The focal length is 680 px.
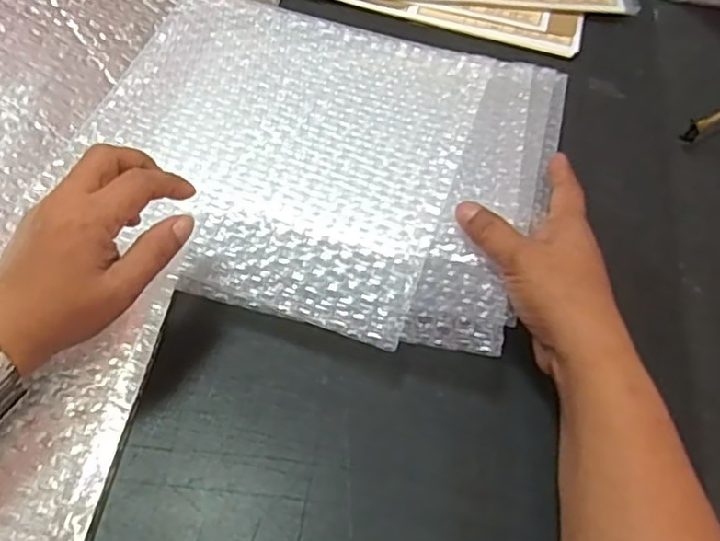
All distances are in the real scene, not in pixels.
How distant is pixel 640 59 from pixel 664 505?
0.397 m

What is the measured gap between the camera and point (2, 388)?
1.036ft

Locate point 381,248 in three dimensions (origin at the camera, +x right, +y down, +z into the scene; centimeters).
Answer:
(1.2, -1.5, 42.5)

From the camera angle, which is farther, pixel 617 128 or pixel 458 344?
pixel 617 128

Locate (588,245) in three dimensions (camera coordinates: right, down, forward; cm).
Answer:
(12.6, -1.6, 39.2)

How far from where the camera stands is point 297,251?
42.7 cm

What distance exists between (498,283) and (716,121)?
9.79 inches

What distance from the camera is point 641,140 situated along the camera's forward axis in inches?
21.21

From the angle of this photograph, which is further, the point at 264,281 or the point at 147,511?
the point at 264,281

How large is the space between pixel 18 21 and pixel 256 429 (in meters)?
0.344

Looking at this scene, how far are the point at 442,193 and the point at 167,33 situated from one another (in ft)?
0.811

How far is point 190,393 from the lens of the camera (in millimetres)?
406

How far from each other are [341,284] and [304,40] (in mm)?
203

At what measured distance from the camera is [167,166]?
450mm

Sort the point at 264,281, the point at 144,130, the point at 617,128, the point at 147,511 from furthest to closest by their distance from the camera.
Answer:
the point at 617,128 → the point at 144,130 → the point at 264,281 → the point at 147,511

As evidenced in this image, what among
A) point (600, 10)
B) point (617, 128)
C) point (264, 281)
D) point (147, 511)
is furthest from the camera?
point (600, 10)

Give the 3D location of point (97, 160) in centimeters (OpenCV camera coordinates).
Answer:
(-13.9, -5.8, 34.6)

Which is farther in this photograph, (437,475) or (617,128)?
(617,128)

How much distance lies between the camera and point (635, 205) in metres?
0.509

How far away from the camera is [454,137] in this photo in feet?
1.497

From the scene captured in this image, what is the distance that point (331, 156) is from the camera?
454mm

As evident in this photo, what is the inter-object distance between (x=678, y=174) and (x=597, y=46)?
13.9 centimetres

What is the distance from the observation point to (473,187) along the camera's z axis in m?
0.440
